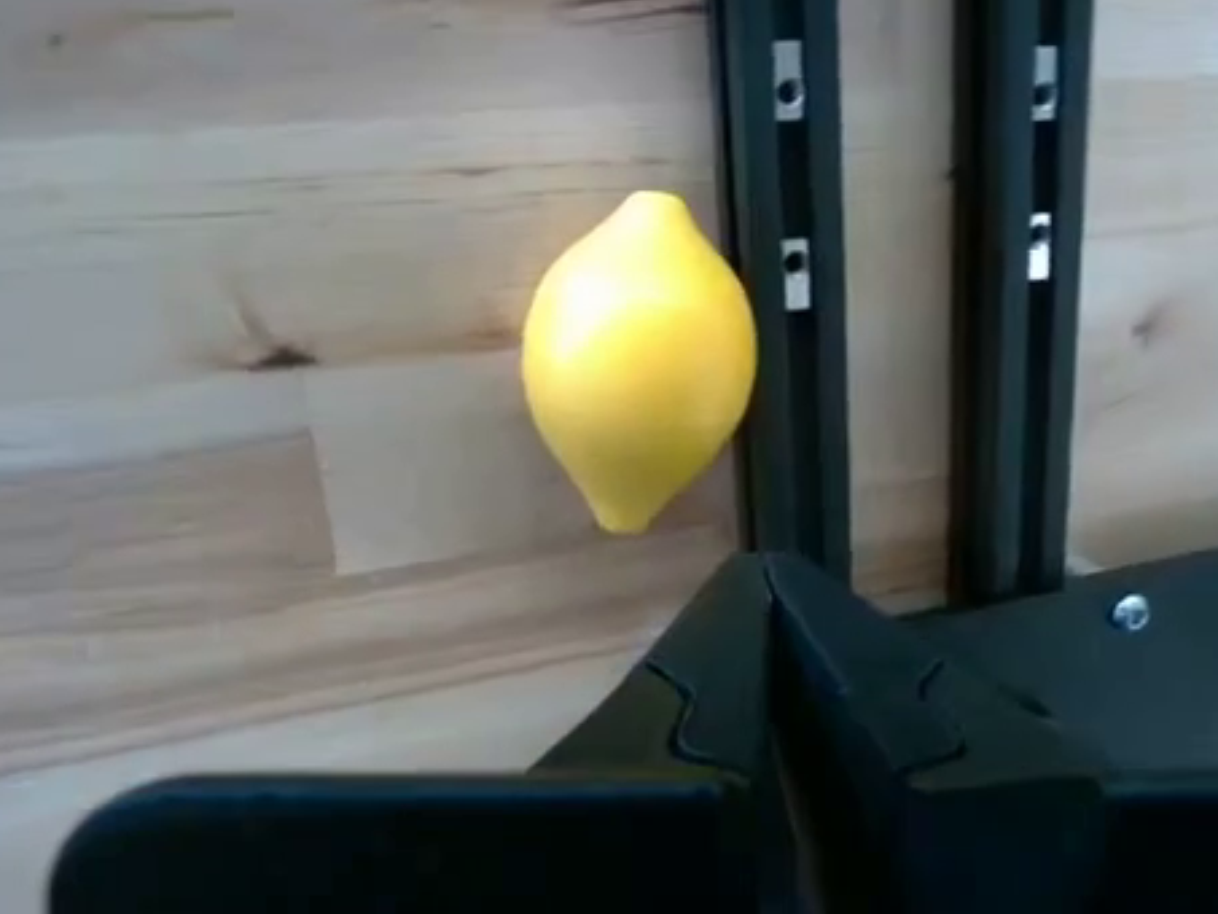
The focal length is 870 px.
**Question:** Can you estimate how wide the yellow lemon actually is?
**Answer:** about 0.047 m

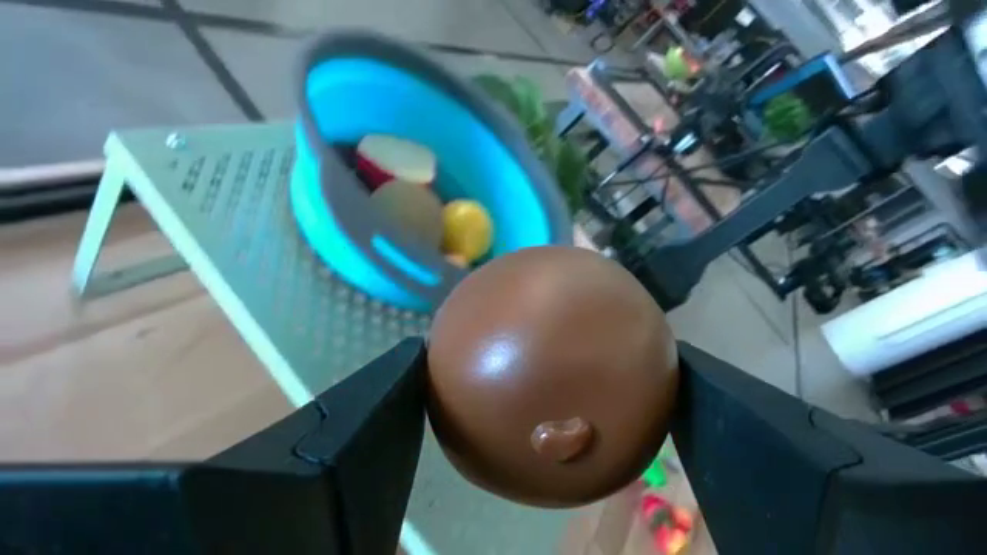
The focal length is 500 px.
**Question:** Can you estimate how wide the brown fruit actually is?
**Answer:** about 0.045 m

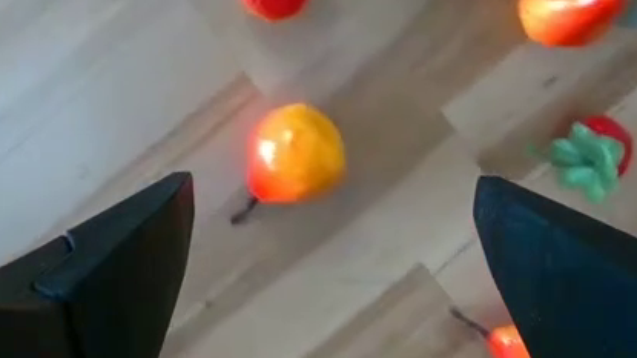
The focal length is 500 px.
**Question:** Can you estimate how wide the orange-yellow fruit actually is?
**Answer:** about 0.030 m

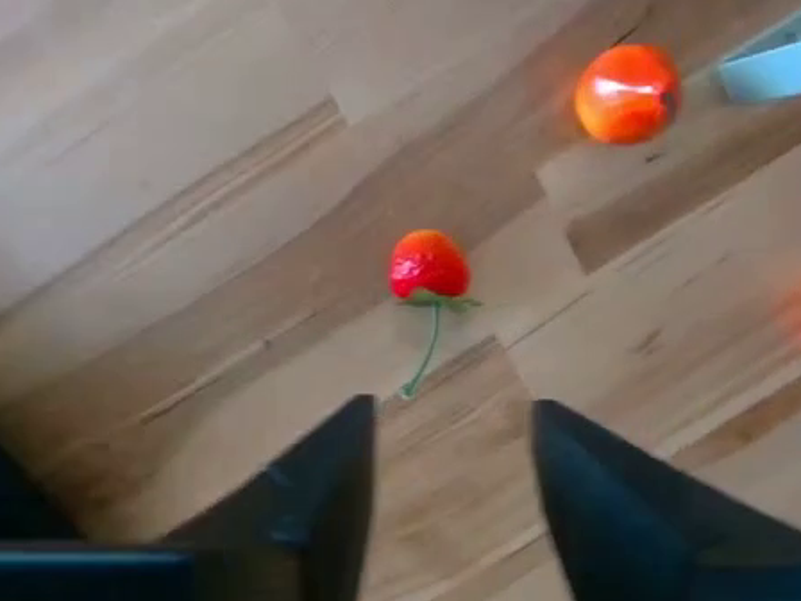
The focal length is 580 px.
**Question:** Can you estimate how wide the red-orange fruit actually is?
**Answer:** about 0.032 m

